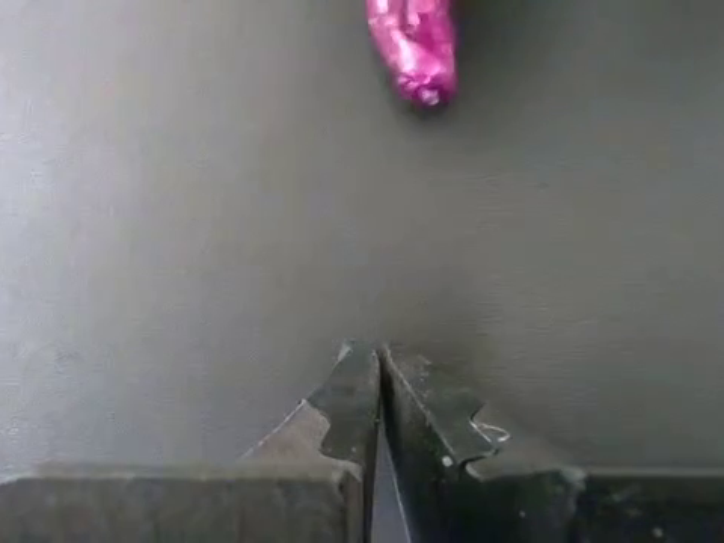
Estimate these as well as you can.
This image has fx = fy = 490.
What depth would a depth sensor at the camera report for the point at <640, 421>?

10.6 cm

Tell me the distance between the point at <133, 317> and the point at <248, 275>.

3.2 cm

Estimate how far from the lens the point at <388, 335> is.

11.4 cm

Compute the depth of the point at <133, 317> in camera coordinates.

12.1 cm

